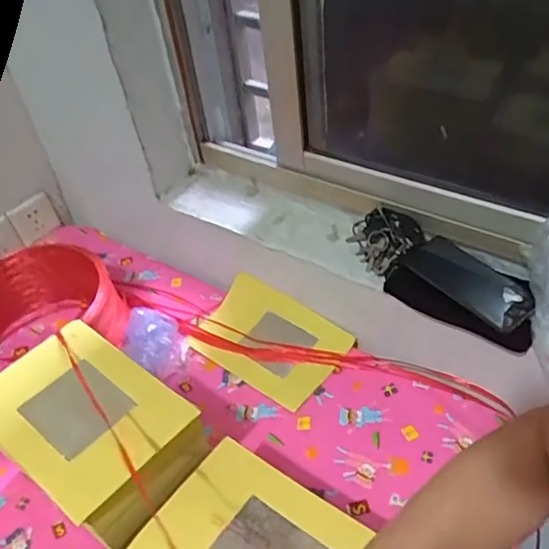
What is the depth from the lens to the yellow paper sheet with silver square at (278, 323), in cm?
89.2
